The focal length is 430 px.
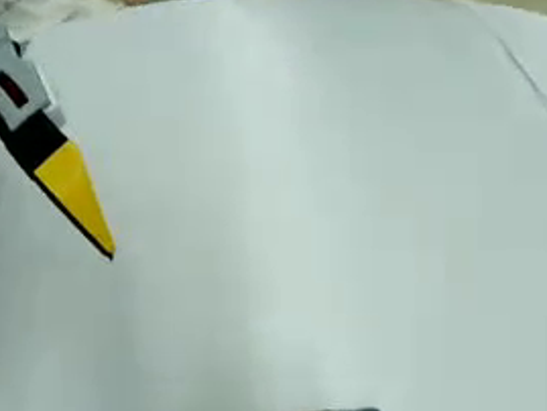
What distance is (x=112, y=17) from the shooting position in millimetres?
492

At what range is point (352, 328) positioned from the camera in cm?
26.4

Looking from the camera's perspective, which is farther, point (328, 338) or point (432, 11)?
point (432, 11)

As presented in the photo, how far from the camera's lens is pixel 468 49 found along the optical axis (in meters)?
0.460

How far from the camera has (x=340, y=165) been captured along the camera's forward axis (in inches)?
13.47

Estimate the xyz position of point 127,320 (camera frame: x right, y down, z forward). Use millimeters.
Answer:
(-95, 74, 262)

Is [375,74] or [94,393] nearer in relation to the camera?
[94,393]

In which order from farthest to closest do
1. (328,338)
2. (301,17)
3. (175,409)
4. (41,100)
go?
(301,17)
(328,338)
(175,409)
(41,100)

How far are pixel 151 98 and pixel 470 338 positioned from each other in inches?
13.22

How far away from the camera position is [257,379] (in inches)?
9.56

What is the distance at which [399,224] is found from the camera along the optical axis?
1.021 ft

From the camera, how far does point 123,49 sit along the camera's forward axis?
17.42 inches

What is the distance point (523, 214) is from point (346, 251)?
0.166 m

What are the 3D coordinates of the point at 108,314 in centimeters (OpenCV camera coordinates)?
(-10.8, 7.0, 26.4)

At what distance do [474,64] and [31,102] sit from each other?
455 mm

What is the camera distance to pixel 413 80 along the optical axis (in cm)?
41.5

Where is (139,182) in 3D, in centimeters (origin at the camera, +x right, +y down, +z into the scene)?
(-10.5, -2.0, 32.9)

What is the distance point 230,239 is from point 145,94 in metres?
0.184

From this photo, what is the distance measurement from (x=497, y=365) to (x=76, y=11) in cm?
89.6

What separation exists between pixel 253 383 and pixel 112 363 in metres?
0.090

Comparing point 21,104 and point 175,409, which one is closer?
point 21,104

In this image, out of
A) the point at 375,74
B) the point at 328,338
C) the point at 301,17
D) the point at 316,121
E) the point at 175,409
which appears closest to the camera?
the point at 175,409

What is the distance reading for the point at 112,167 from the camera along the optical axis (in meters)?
0.338
